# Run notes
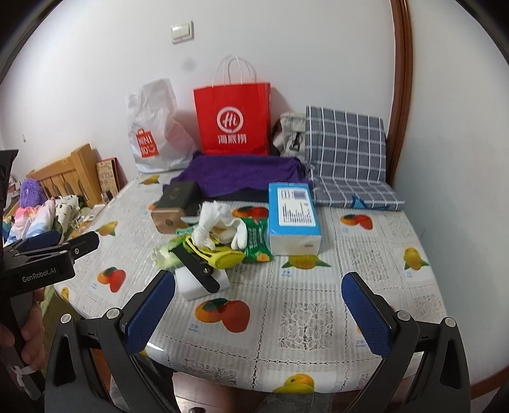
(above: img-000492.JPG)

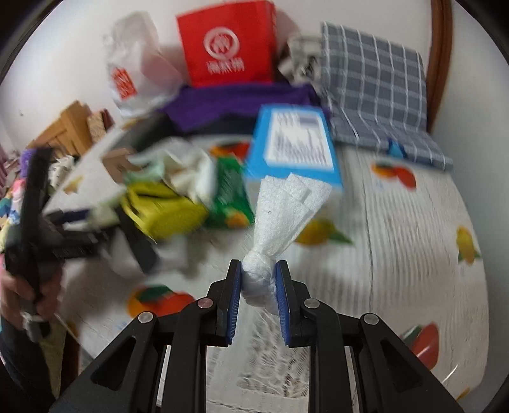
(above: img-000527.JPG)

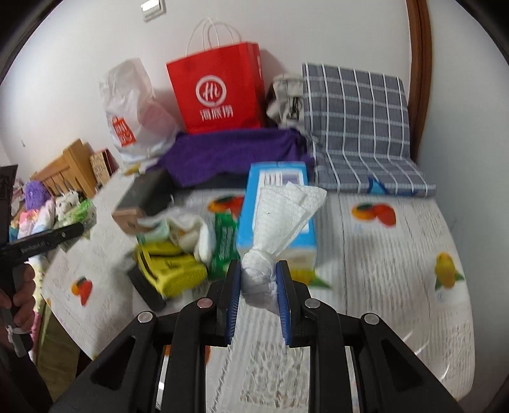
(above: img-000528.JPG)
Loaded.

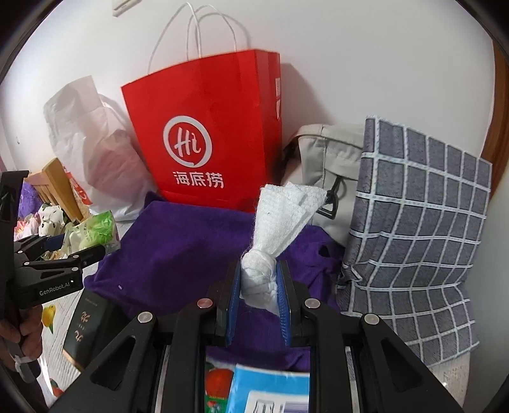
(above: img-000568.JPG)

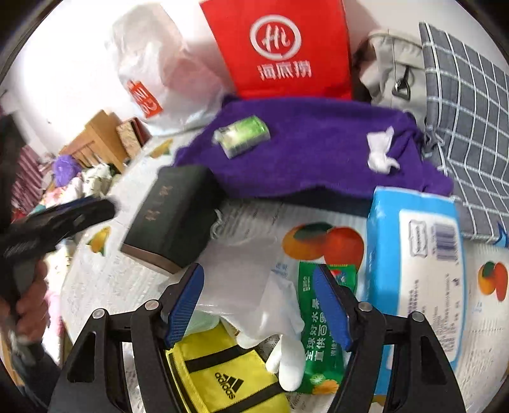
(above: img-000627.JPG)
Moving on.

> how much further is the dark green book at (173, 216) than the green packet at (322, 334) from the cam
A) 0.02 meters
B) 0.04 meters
B
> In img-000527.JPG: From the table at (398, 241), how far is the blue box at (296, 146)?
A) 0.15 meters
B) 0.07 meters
A
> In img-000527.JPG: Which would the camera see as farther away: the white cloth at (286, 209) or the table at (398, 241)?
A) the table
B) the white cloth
A
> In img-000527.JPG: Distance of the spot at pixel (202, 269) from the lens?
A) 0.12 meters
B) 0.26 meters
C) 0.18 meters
C
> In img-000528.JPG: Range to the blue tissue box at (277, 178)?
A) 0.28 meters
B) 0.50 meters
A
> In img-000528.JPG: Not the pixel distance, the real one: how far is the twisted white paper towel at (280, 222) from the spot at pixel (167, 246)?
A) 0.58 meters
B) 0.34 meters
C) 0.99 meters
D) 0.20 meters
D
